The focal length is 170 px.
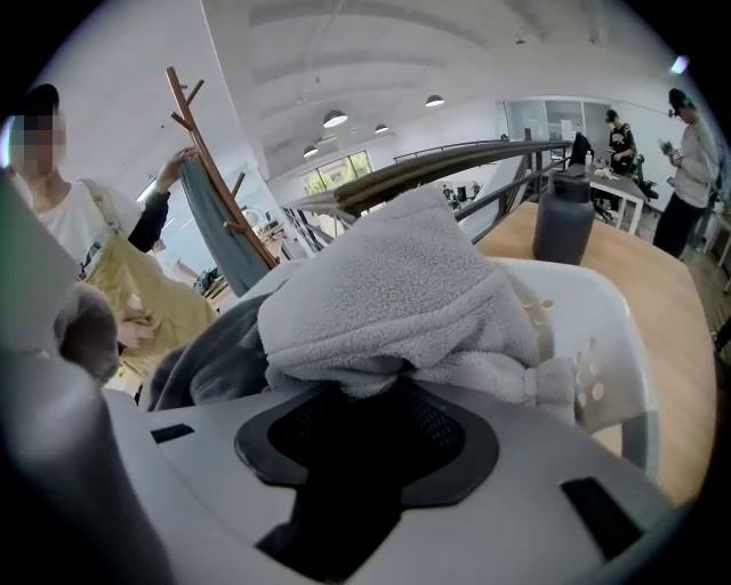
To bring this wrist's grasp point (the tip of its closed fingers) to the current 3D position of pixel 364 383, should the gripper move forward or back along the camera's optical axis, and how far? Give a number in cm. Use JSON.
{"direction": "back", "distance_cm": 2.4}

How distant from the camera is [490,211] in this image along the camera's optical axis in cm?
257.2

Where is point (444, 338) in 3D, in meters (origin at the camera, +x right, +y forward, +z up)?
(0.035, 0.073, -0.020)

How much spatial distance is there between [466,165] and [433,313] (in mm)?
671

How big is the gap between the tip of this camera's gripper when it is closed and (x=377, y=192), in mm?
409

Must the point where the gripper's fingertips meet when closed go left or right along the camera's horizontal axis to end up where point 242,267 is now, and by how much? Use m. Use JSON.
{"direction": "left", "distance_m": 0.401}

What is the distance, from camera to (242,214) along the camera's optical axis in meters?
0.46

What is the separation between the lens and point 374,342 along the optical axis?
71 mm

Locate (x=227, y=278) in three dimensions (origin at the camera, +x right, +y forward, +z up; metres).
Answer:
(-0.484, 0.505, 0.061)

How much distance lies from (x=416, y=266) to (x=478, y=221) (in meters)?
3.26

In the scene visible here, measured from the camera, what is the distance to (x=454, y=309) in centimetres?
7.1

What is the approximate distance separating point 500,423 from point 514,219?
70.4 cm

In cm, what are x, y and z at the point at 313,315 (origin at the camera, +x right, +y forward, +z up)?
(-2.5, 7.8, -0.9)

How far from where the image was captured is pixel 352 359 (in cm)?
7.4

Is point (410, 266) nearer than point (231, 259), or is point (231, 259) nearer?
point (410, 266)

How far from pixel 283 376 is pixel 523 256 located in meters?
0.54

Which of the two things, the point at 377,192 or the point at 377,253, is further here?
the point at 377,192

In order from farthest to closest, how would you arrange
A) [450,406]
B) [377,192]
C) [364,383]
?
1. [377,192]
2. [364,383]
3. [450,406]

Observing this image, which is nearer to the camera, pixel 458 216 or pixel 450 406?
pixel 450 406

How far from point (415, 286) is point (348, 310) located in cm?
3.2

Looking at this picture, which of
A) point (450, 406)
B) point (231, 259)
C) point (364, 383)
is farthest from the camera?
point (231, 259)

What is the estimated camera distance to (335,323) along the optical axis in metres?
0.07

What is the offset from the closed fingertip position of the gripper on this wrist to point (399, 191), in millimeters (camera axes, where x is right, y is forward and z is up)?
(92, 302, 327)

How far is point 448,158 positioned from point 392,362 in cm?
61.5

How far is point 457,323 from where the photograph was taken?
7.2 centimetres

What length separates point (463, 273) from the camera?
0.07 meters

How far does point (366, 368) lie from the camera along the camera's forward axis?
0.255ft
